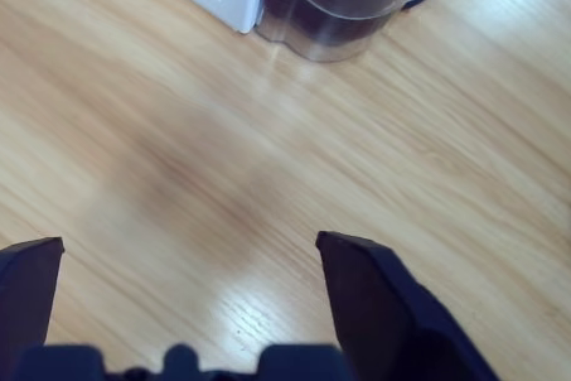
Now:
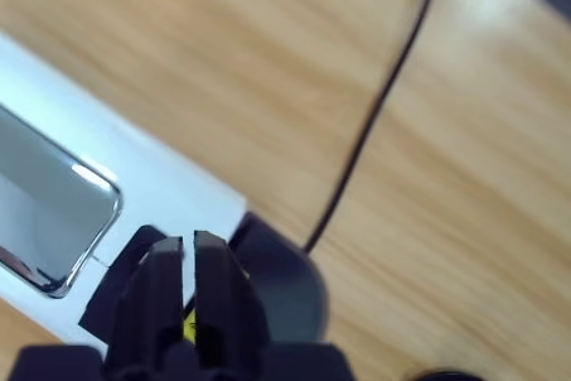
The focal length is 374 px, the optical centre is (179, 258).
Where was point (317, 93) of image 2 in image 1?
out of view
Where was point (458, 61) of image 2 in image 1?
out of view
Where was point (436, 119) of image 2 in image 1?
out of view
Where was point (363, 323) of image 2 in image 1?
[545, 67]
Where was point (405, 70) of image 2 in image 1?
out of view
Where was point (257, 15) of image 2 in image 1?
out of view
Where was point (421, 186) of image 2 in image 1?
out of view
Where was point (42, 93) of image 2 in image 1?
out of view
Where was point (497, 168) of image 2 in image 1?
out of view
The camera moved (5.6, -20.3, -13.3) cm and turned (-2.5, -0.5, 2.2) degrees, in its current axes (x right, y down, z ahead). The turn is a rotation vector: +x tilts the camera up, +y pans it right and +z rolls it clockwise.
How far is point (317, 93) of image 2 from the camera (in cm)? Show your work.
Match in image 1: out of view, so can't triangulate
Depth ≈ 34.1 cm
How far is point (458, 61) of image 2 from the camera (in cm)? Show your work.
Match in image 1: out of view, so can't triangulate
Depth ≈ 32.9 cm
